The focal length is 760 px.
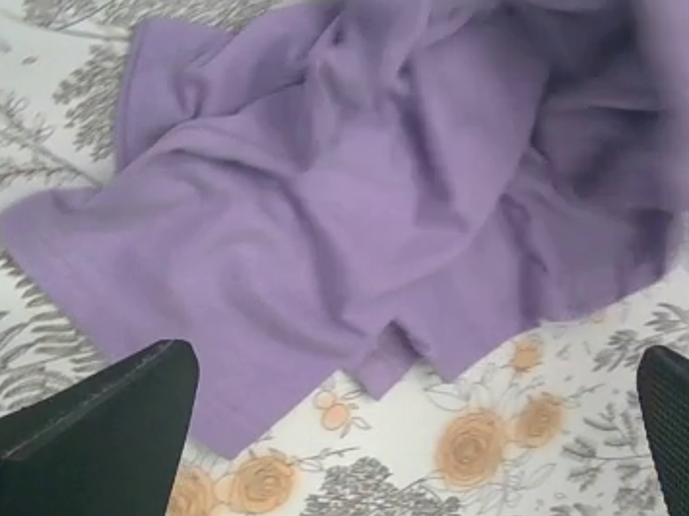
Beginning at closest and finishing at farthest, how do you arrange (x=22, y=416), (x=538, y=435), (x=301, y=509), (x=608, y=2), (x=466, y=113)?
(x=22, y=416)
(x=608, y=2)
(x=466, y=113)
(x=301, y=509)
(x=538, y=435)

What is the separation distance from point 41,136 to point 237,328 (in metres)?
0.100

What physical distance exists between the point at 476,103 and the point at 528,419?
0.166 metres

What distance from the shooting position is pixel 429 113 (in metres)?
0.301

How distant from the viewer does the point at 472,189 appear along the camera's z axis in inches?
12.23

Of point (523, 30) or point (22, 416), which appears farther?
point (523, 30)

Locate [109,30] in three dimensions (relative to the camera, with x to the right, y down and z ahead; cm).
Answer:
(-8.3, -8.1, 28.0)

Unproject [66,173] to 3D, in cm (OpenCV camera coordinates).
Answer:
(-9.8, -3.0, 28.3)

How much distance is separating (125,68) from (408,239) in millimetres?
125

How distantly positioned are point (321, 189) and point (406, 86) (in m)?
0.053

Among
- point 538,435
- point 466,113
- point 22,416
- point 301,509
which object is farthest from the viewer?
point 538,435

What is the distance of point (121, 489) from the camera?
0.119 metres

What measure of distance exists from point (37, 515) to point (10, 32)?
21.8cm

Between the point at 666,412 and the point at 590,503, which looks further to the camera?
the point at 590,503

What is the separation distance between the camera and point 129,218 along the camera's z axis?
0.290m

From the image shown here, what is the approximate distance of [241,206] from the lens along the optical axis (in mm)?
297

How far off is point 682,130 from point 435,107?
0.094 m

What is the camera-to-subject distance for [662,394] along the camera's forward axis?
13.0 cm

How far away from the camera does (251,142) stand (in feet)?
0.952

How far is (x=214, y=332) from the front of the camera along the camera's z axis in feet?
1.006

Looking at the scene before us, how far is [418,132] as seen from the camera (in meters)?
0.308

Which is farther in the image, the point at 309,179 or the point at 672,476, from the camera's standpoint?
the point at 309,179

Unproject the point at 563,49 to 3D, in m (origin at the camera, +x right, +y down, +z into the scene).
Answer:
(0.093, -0.088, 0.314)
